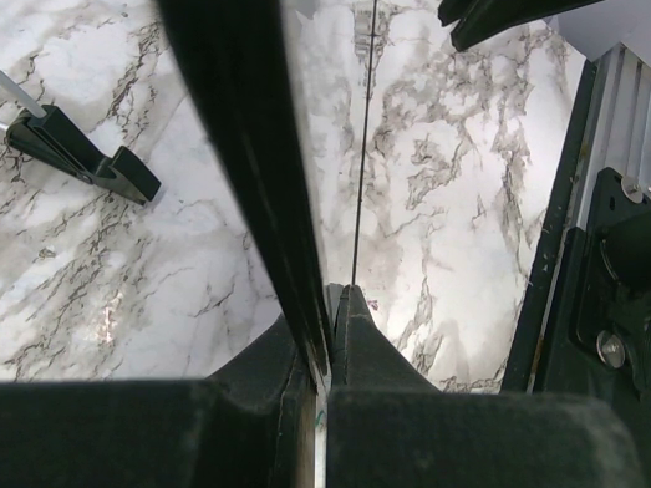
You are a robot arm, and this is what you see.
The point at column 55, row 328 is at a depth of 23.9cm.
The point at column 130, row 116 is at a depth of 29.2cm.
The point at column 448, row 265 is at a depth of 34.8cm.
The point at column 473, row 263 is at a depth of 35.8cm.
The point at column 438, row 98 is at a depth of 40.6cm.
The point at column 544, row 46 is at a depth of 50.6cm.
